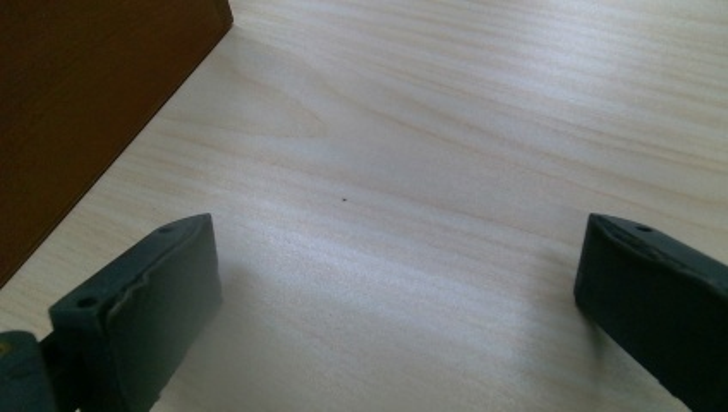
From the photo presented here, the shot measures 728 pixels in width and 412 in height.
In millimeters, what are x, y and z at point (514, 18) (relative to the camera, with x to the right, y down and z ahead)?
(69, -86, 170)

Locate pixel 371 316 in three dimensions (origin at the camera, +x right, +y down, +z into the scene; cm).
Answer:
(0.3, 3.3, 11.2)

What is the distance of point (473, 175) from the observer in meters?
0.133

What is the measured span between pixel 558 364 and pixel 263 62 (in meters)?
0.157

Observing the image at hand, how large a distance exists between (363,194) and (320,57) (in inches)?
2.84

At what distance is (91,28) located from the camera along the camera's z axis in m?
0.123

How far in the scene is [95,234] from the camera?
126mm

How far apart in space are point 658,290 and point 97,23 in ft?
0.561

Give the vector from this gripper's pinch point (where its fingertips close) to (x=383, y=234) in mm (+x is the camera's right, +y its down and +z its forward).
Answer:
(-2, 3, 12)

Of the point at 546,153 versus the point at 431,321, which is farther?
the point at 546,153

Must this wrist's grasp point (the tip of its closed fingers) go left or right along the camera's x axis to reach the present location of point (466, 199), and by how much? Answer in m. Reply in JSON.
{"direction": "right", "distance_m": 0.027}

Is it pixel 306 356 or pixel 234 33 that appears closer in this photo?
pixel 306 356

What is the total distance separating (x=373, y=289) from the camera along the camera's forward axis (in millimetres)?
116

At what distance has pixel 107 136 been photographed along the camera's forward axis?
13.7 cm

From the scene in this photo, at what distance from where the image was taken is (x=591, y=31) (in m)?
0.164

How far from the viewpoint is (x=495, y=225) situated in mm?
125

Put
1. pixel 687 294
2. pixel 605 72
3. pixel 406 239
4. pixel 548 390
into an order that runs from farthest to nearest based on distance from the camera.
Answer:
pixel 605 72 > pixel 406 239 > pixel 548 390 > pixel 687 294

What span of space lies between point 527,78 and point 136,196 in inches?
6.21

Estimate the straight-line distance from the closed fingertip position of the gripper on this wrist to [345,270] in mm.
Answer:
21

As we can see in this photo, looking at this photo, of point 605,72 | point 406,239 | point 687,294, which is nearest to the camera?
point 687,294

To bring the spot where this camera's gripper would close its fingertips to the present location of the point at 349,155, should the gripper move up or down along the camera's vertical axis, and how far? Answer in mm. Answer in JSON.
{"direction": "up", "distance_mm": 25}

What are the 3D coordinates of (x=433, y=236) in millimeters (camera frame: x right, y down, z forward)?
(23, 10, 123)

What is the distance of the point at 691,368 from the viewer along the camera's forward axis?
0.200ft

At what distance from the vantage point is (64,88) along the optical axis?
12.0cm

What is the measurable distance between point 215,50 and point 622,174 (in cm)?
17.2

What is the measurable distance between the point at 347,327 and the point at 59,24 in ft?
0.420

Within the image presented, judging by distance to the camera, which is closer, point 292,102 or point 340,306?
point 340,306
